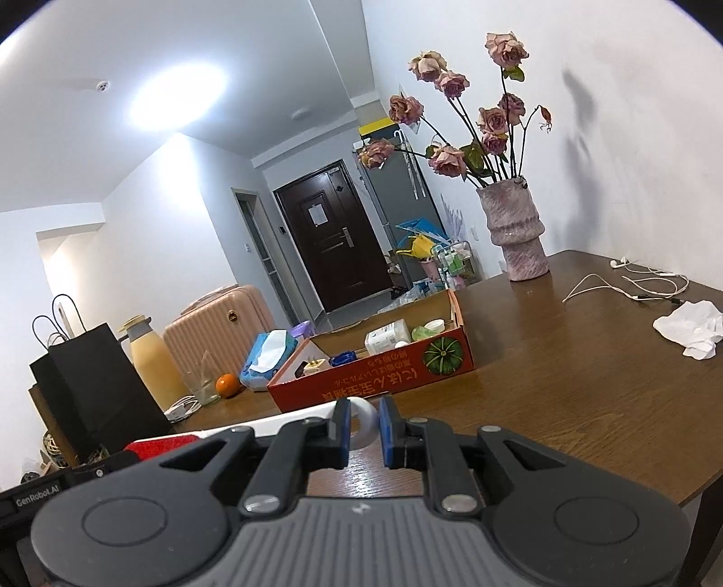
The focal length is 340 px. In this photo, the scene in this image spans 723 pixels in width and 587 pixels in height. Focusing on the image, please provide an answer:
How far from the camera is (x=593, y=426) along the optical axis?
10.19 inches

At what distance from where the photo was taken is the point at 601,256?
2.127 feet

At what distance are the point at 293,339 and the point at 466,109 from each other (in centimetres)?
114.1

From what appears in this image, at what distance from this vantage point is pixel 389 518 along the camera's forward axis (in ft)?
0.172

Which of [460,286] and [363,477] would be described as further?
[460,286]

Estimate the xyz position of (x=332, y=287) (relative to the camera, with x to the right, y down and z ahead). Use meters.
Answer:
(-0.471, -0.595, 5.209)

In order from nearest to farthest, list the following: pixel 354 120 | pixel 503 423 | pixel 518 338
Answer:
pixel 503 423, pixel 518 338, pixel 354 120

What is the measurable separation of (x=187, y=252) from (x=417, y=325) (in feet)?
9.701

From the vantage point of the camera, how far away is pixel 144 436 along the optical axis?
0.631 m

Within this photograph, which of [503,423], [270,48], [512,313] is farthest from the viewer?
[270,48]

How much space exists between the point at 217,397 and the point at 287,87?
3.298 m

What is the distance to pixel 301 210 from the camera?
16.021 ft

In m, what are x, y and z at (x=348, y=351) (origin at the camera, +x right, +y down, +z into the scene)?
(-0.033, 0.054, 0.733)

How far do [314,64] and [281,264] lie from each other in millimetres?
2637

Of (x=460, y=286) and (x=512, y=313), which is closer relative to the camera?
(x=512, y=313)

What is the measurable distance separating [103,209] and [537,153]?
13.587 ft

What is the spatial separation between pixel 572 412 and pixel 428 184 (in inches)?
117.73

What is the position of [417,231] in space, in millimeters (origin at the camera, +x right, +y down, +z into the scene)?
(460, -795, 2739)

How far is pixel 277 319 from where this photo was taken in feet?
12.175

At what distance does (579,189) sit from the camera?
0.644 m

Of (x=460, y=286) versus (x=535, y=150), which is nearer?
(x=535, y=150)

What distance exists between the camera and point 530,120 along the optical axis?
70.2cm

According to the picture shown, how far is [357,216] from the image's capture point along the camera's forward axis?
485.6cm
